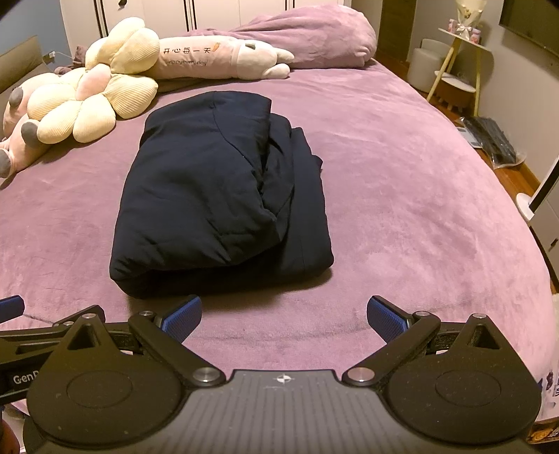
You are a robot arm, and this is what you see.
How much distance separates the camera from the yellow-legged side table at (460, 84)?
149.0 centimetres.
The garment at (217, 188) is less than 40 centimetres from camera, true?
Yes.
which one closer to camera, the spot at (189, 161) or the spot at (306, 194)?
The spot at (189, 161).
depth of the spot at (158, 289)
26.7 centimetres.
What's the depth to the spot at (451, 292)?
27.2 centimetres.
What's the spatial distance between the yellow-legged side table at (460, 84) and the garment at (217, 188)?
225.3 centimetres.
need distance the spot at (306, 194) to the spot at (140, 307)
26.3 centimetres.
